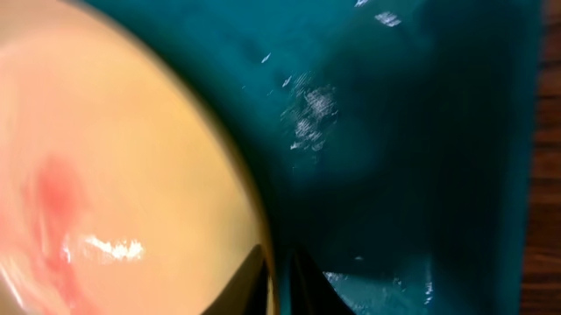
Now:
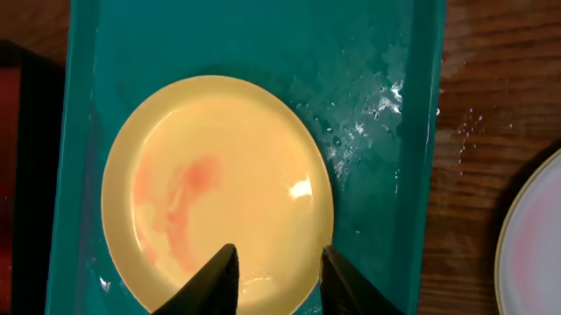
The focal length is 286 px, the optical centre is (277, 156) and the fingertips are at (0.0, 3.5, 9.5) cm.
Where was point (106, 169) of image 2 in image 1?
out of view
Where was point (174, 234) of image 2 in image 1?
[65, 288]
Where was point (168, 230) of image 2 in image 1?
[56, 284]
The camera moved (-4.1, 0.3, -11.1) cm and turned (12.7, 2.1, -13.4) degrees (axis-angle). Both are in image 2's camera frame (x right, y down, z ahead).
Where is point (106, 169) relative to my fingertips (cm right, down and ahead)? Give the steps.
Match in image 1: out of view, so can't triangulate
Depth ~ 23.5 cm
Right of the camera ~ -14.3 cm
Down from the camera ~ 1.1 cm
From the fingertips = (right, down, depth) - fingertips = (-14.3, 1.1, 23.5) - (0.0, 3.5, 9.5) = (-14.3, -2.4, 14.0) cm
Between the fingers? no
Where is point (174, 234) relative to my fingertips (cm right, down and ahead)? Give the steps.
Match in image 1: (65, 288)
Lens distortion: small
With the camera's turn undone = (65, 288) rotated by (-12.7, -2.1, 13.4) degrees = (-16, 314)
Parallax in x = -16 - 174 = -190 px
Pixels from centre = -16 - 277 = -293 px
Depth = (focal length * move right - pixels from centre * move ahead) / parallax = (286 * (-4.1) - (-293) * (-11.1)) / (-190) = (-1172.6 - 3252.3) / (-190) = -4424.9 / (-190) = 23.3 cm
Right of the camera = (x - centre x) * depth / focal length = (174 - 277) * 23.3 / 286 = -8.4 cm
Down from the camera = (y - centre y) * depth / focal length = (234 - 156) * 23.3 / 286 = 6.4 cm
From the fingertips = (right, down, depth) - fingertips = (-8.4, 6.4, 23.3) - (0.0, 3.5, 9.5) = (-8.4, 2.9, 13.8) cm
Between the fingers? no
